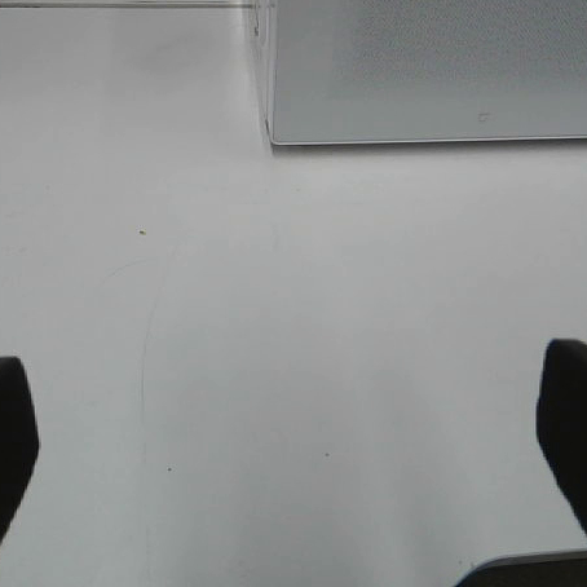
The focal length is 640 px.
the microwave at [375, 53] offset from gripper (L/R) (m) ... right: 0.07
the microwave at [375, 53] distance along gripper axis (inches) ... 15
